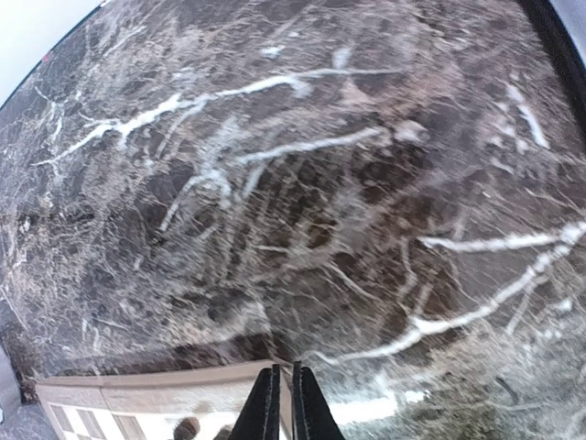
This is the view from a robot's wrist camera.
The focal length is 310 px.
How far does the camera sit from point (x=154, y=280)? 0.197 metres
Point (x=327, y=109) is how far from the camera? 0.161 metres
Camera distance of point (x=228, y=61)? 0.177 metres
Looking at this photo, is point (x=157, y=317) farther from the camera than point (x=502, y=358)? Yes
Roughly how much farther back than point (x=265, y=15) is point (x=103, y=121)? 0.040 metres
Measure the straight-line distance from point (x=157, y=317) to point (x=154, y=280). 0.026 metres
